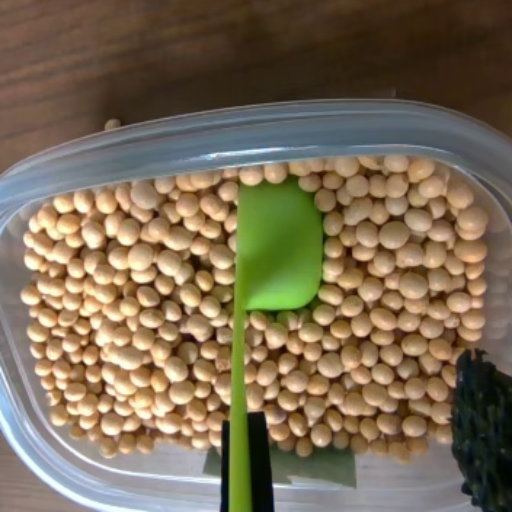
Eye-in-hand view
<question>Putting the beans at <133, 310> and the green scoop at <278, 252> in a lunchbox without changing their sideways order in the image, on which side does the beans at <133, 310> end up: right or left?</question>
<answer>Left</answer>
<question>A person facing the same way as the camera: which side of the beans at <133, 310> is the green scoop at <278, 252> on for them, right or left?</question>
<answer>Right</answer>
